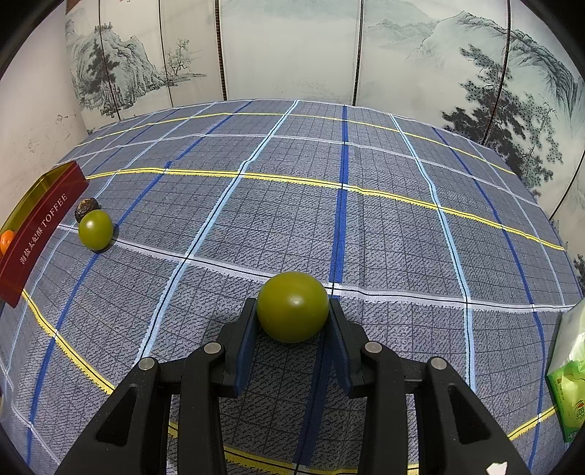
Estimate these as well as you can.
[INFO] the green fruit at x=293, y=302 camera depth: 10 cm
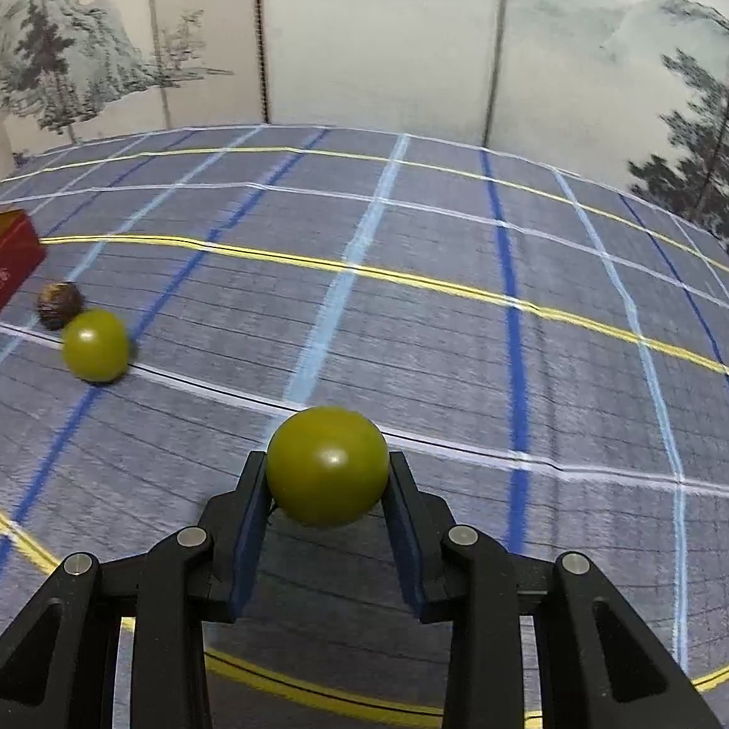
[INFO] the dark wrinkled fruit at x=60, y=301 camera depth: 21 cm
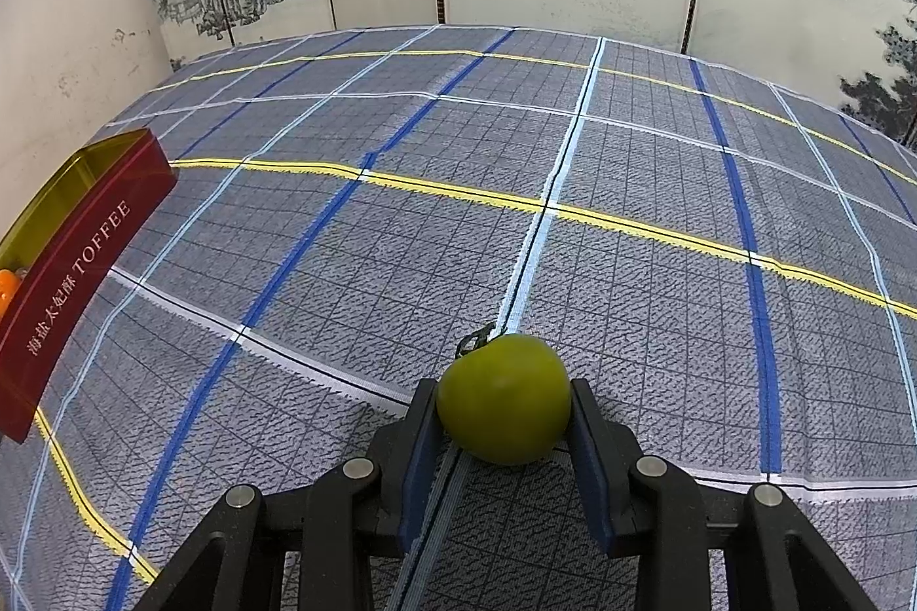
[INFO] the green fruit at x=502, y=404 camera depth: 10 cm
